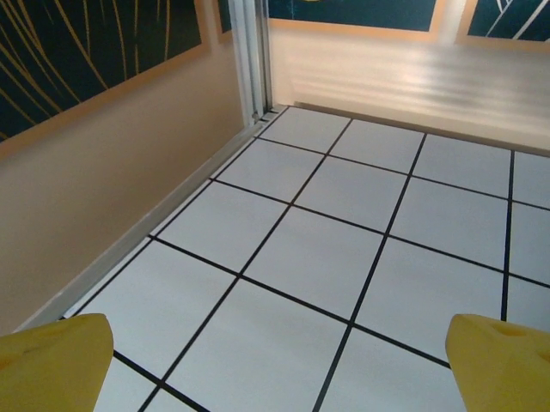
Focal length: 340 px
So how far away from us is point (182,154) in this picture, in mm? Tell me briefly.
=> Approximately 438 mm.
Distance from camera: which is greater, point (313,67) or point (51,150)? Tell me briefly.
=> Point (313,67).
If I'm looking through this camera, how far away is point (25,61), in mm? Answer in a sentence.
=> Point (25,61) sits about 262 mm away.
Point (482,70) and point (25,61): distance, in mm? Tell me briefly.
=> Looks like 458 mm.
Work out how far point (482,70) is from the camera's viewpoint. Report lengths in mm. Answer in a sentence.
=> The camera is 392 mm from point (482,70).
